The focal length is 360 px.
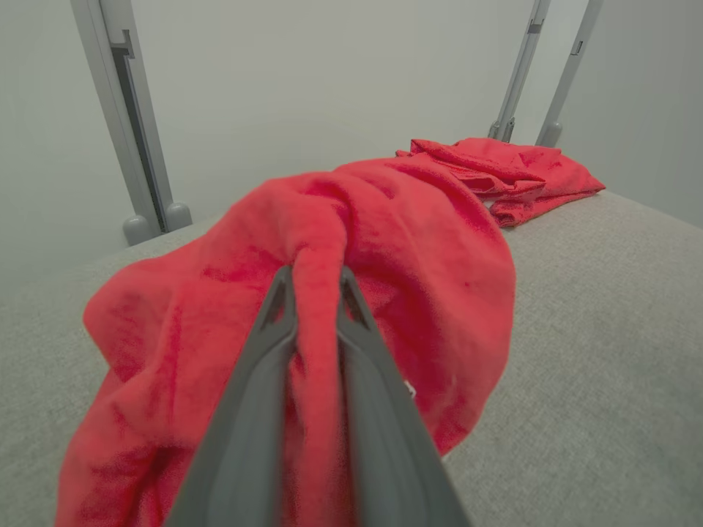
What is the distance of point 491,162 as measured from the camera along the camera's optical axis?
41.2cm

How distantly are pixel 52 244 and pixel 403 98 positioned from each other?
2.363 feet

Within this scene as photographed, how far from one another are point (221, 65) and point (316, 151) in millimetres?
251

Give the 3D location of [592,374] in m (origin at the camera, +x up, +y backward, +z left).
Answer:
(-0.067, -0.224, -0.145)

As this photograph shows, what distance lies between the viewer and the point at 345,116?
71.2 centimetres

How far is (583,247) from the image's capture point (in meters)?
0.34

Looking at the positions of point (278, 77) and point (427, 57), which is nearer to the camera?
point (278, 77)

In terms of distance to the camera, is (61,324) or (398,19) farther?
(398,19)

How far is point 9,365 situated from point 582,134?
3.723 ft

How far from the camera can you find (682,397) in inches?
8.71

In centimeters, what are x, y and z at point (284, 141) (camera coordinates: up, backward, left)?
(22.8, -65.3, 12.5)

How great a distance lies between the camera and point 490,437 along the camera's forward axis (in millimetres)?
184

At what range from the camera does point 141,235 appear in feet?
1.82

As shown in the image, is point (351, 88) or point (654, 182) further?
point (654, 182)

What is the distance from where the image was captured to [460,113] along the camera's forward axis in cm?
95.0

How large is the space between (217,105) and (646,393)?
0.59 meters

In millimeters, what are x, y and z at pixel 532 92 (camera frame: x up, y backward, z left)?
(475, -1002, -500)

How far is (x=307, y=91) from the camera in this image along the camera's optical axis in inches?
24.60

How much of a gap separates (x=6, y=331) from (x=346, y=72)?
640 mm

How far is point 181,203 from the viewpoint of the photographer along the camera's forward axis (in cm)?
58.4

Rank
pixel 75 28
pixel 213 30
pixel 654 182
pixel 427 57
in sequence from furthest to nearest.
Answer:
pixel 654 182 > pixel 427 57 > pixel 213 30 > pixel 75 28

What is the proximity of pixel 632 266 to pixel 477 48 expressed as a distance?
0.75 m

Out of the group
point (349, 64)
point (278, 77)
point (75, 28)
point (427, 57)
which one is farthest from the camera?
point (427, 57)
